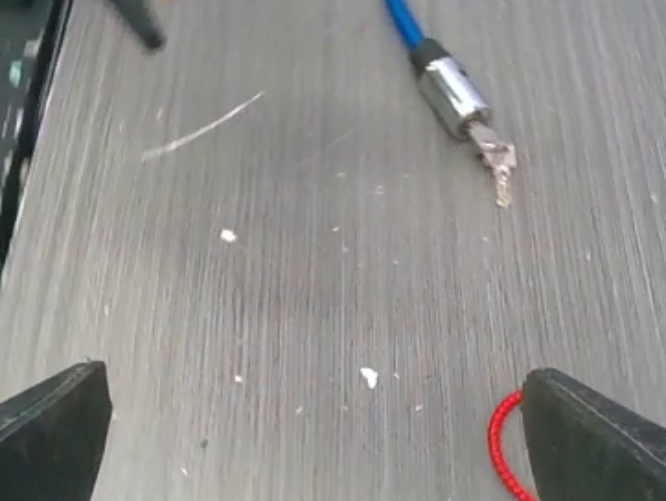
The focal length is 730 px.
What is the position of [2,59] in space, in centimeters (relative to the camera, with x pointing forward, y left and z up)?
(44.0, 20.0, 11.5)

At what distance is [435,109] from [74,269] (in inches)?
8.59

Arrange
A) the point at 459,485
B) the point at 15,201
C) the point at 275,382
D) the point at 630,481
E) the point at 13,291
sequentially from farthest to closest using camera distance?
the point at 15,201
the point at 13,291
the point at 275,382
the point at 459,485
the point at 630,481

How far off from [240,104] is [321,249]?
10.7 centimetres

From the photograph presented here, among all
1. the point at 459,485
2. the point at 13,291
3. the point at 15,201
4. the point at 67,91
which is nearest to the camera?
the point at 459,485

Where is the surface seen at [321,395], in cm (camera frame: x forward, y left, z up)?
(34.0, 0.6, -6.9)

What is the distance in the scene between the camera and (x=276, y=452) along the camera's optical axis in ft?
1.073

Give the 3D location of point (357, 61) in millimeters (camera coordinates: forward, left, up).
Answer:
(440, -15, 112)

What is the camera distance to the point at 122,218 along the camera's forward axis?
38.8 cm

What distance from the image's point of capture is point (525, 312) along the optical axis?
36.1 centimetres

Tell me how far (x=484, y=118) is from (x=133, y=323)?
21.6 centimetres

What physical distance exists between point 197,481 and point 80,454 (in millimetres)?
199

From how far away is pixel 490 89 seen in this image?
0.429 metres

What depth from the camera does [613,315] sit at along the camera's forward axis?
359 millimetres

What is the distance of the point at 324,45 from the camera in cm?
44.6

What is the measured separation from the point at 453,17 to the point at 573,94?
8.9cm

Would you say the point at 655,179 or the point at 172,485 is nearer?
the point at 172,485

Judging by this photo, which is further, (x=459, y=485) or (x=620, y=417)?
(x=459, y=485)

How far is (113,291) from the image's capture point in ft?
1.203

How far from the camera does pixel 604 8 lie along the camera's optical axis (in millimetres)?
460

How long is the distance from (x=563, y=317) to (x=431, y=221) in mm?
84

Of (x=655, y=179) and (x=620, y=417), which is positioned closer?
(x=620, y=417)

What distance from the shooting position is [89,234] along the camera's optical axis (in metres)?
0.383
